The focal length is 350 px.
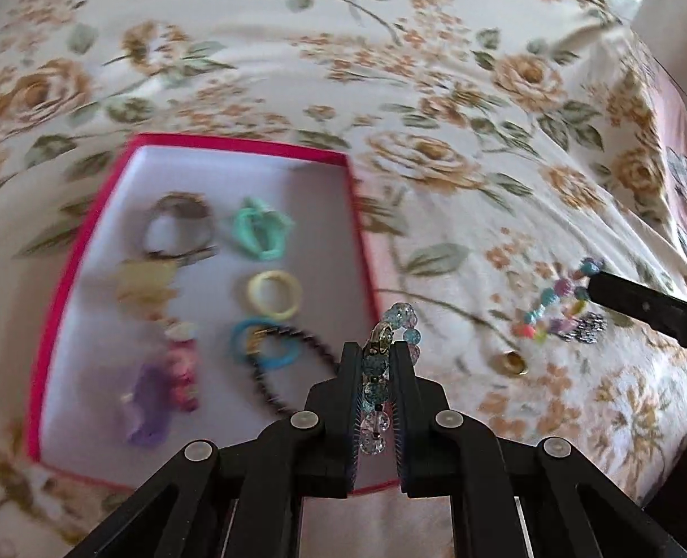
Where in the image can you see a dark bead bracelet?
(286, 369)

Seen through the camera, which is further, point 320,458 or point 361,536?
point 361,536

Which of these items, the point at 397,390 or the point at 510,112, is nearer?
the point at 397,390

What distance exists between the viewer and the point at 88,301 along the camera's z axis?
7.73 inches

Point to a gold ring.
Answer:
(510, 363)

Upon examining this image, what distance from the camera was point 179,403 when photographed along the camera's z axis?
0.172 m

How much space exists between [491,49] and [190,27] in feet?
1.727

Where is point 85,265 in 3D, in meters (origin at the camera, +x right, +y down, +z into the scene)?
(-0.188, -0.008, 0.201)

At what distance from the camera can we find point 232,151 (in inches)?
11.97

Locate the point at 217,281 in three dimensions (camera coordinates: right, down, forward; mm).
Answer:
(-90, 2, 236)

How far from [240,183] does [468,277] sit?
0.723ft

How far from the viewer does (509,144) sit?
0.477 metres

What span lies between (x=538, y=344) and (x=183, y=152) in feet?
1.202

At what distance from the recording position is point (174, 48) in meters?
0.362

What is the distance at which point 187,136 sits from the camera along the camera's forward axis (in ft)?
0.935

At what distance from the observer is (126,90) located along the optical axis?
1.109 ft

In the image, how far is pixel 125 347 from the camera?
0.189 metres

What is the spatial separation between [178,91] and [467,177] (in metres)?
0.387

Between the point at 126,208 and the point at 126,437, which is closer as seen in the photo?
the point at 126,437

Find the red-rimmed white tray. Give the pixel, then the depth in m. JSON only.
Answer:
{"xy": [352, 229], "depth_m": 0.292}
